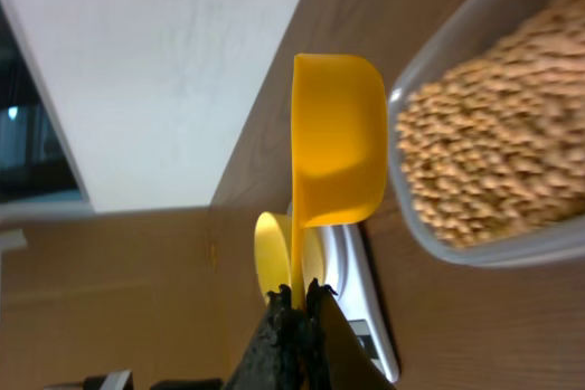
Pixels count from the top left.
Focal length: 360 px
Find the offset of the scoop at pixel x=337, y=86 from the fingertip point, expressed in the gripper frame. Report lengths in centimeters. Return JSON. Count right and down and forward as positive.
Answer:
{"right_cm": 1.3, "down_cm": -5.4, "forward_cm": 3.7}
